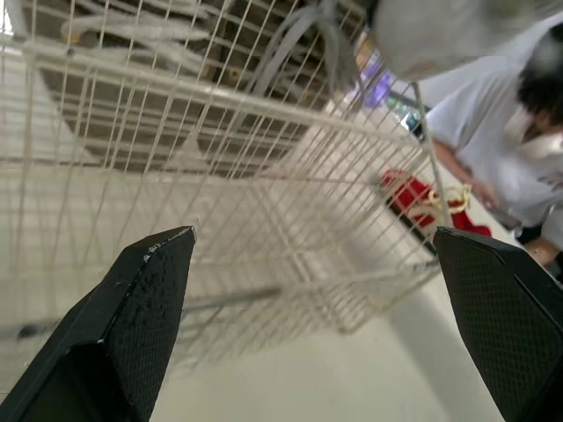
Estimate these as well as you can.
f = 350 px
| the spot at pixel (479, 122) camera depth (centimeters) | 93.5 |
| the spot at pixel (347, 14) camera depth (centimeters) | 19.1 |
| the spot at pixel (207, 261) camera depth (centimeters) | 22.5 |
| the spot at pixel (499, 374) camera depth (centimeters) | 7.0 |
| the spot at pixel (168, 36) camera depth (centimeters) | 17.1 |
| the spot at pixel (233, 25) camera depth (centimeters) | 18.0 |
